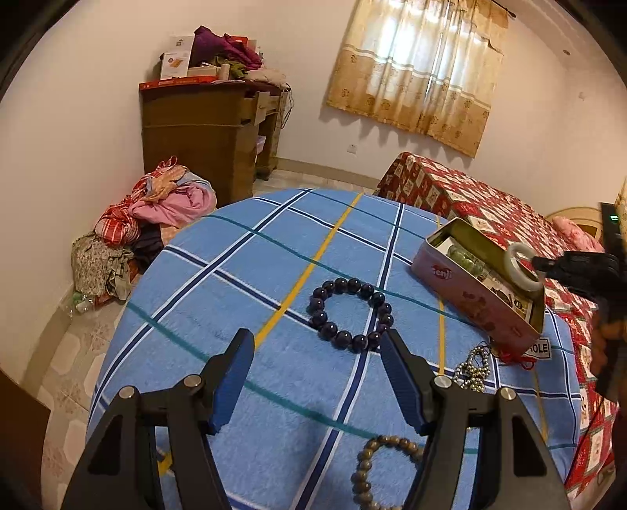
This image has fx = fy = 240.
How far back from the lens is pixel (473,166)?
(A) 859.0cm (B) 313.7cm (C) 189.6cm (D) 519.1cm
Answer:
(C)
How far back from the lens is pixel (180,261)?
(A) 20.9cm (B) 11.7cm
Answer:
(A)
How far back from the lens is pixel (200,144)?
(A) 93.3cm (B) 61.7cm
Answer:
(A)
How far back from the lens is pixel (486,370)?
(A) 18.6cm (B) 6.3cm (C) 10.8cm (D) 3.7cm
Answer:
(A)
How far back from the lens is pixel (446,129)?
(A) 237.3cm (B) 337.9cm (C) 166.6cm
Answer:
(C)
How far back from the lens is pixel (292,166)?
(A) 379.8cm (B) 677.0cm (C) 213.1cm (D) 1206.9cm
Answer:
(C)
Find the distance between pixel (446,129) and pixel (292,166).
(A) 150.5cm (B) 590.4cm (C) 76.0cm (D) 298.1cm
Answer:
(A)
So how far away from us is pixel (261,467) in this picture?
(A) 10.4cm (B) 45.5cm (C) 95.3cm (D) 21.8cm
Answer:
(A)
